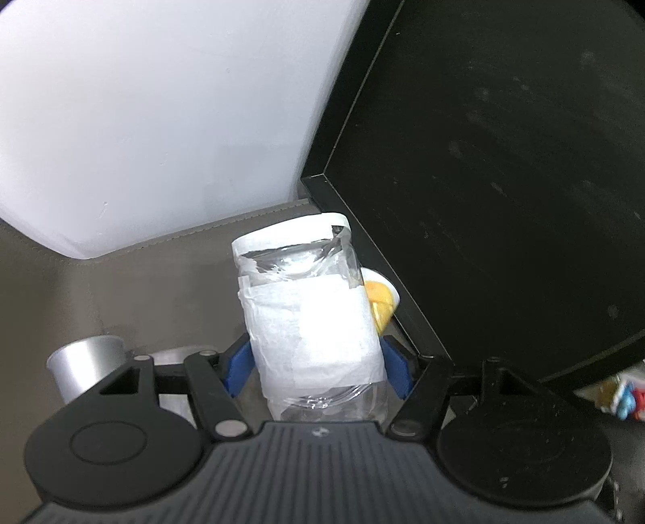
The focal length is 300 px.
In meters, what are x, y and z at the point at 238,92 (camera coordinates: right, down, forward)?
(-0.072, -0.158, 0.226)

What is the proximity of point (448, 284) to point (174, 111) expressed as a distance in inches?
11.86

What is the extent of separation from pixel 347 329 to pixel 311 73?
239 mm

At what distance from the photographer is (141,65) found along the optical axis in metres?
0.160

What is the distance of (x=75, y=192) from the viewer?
0.221 metres

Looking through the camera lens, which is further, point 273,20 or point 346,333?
point 273,20

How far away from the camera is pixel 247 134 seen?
274 mm

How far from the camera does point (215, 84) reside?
20.9cm

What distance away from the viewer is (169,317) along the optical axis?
10.77 inches

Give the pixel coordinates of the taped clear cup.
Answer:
[311, 319]

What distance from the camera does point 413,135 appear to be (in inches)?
9.54

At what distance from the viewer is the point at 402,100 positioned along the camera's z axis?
9.14 inches

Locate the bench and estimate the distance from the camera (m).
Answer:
(133,290), 0.279 m

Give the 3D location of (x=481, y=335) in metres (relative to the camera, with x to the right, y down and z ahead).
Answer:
(0.159, 0.062, 0.257)

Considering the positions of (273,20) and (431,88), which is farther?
(431,88)

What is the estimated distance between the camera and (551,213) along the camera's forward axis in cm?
16.8

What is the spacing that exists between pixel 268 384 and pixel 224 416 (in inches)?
2.24

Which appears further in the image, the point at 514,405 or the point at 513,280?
the point at 513,280

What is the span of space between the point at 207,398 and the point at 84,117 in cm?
24.9
